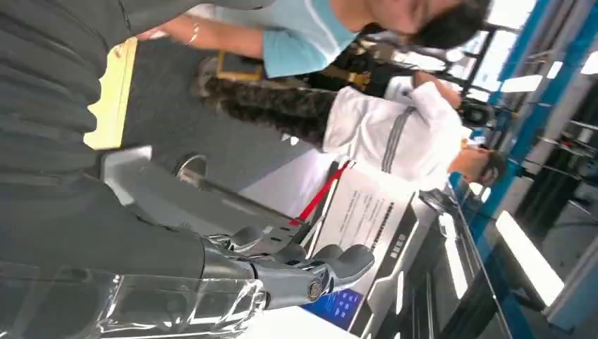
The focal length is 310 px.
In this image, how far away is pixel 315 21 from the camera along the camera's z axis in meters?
0.70

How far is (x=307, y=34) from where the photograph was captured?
73.0 centimetres

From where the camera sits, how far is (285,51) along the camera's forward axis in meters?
0.74

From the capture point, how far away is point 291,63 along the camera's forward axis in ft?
2.46

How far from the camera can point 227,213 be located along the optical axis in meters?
1.30

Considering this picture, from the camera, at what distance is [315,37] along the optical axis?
0.73m

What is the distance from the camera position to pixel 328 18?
69.4 centimetres

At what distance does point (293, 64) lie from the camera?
2.473 ft
